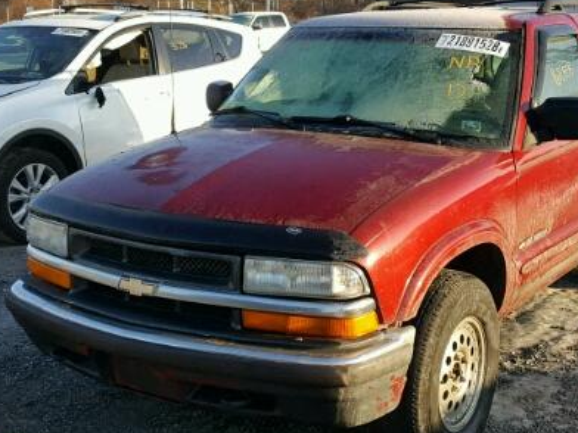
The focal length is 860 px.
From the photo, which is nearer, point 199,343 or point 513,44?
point 199,343

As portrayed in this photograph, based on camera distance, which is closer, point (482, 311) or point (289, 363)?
point (289, 363)

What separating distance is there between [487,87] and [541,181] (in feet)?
1.69

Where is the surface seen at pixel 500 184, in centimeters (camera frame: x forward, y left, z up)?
(364, -91, 14)

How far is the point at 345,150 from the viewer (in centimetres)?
366

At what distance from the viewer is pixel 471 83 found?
4029 millimetres

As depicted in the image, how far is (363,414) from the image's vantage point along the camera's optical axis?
301 cm

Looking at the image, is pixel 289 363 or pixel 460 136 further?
pixel 460 136

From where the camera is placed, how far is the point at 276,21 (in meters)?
31.6

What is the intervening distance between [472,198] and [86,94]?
448 cm

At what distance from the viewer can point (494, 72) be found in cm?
404

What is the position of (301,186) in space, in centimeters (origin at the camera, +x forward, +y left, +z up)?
(328, -5, 12)

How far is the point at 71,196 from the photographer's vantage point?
3552 millimetres

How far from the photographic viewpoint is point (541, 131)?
156 inches

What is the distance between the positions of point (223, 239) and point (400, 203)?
2.19ft

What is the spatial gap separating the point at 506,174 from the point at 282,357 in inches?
55.1

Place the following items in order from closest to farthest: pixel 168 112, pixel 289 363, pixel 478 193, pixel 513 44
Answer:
1. pixel 289 363
2. pixel 478 193
3. pixel 513 44
4. pixel 168 112

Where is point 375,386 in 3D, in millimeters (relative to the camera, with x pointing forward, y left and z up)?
(2987, -300, -591)

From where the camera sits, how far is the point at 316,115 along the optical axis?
415 cm

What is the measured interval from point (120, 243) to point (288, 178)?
683 mm

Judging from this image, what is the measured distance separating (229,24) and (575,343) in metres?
5.23

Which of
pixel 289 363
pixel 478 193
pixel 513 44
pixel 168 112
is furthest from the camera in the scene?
pixel 168 112

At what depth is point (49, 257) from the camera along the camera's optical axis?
11.7 ft
